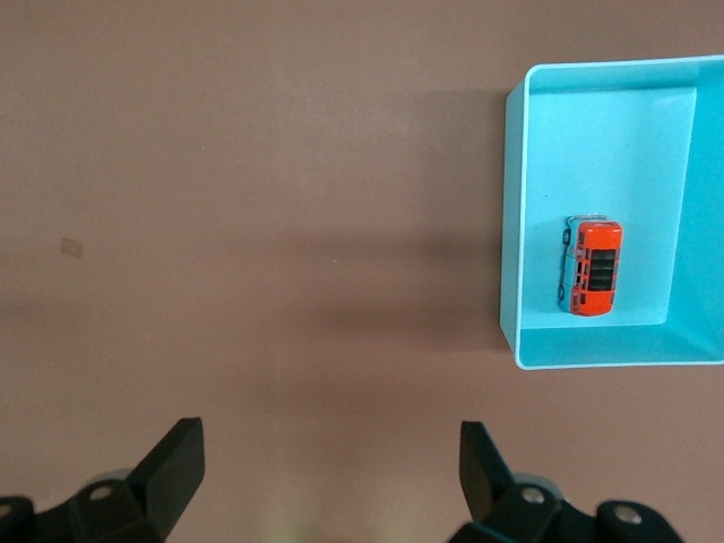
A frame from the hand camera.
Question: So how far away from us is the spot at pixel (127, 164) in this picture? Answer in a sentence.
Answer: The depth is 0.555 m.

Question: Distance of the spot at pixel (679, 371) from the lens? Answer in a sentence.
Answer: The depth is 0.589 m.

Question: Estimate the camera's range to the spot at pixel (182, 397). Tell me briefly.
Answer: 0.627 m.

